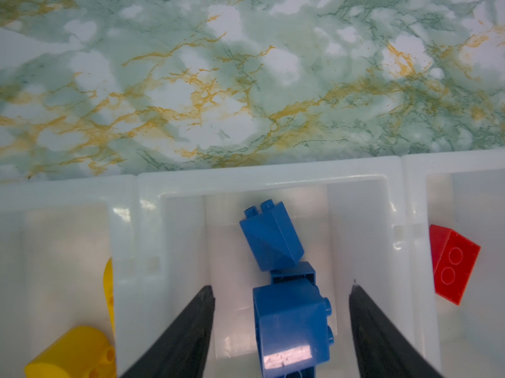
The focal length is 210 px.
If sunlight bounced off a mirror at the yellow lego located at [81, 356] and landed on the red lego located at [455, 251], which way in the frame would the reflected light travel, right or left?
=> Right.
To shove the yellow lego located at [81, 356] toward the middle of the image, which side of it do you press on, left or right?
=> Left.
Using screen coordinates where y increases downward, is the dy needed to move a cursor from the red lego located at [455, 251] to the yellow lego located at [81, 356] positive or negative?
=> Positive.
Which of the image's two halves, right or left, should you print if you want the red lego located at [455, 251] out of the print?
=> Left.
